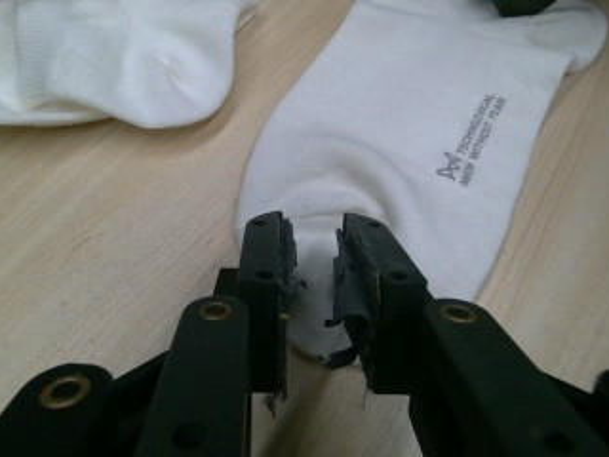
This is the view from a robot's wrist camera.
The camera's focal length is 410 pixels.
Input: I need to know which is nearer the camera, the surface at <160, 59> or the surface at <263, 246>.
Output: The surface at <263, 246>.
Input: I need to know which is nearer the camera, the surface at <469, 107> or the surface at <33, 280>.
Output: The surface at <33, 280>.
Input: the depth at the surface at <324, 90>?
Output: About 0.138 m.
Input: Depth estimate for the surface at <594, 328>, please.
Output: About 0.119 m.
